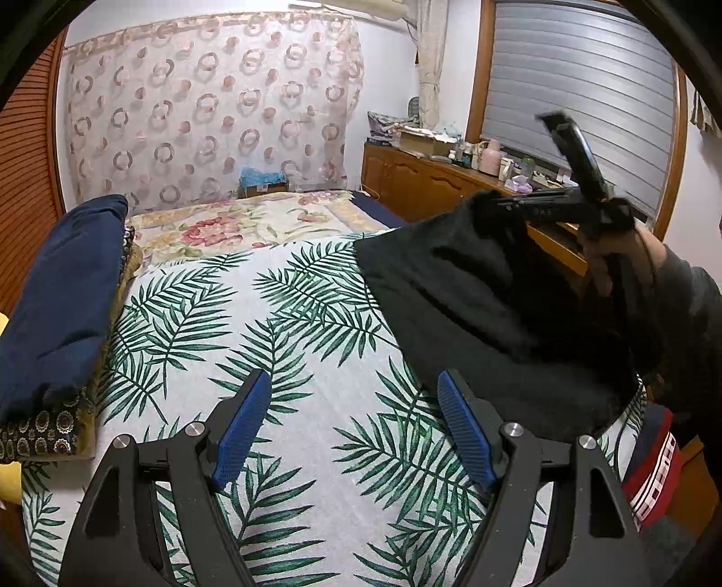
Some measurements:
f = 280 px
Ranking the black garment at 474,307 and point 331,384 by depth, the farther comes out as the black garment at 474,307.
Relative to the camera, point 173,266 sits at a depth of 0.313 m.
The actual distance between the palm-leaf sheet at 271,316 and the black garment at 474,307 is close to 0.210 m.
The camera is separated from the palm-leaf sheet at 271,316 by 0.267 m.
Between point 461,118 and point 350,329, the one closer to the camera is point 350,329.
